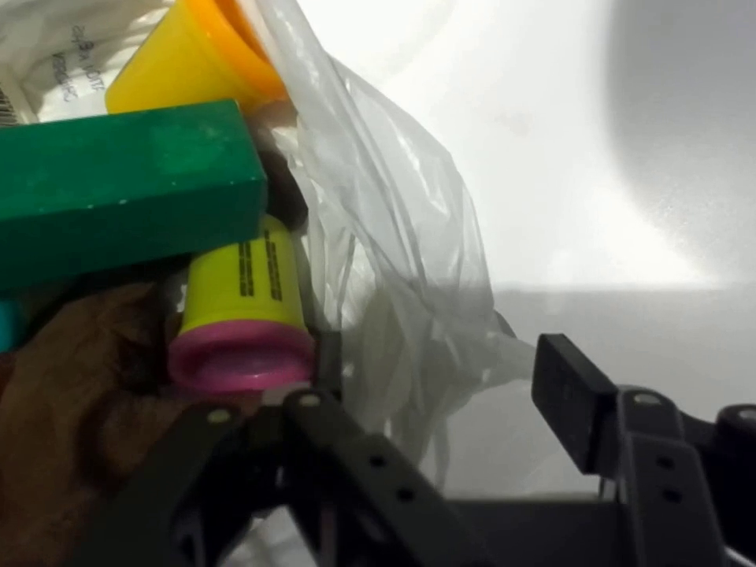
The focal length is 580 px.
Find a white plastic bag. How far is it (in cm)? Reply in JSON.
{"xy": [401, 286], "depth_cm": 21.3}
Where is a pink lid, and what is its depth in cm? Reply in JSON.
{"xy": [243, 355], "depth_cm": 19.4}
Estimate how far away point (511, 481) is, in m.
0.251
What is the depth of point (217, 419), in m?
0.114
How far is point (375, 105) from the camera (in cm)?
21.0
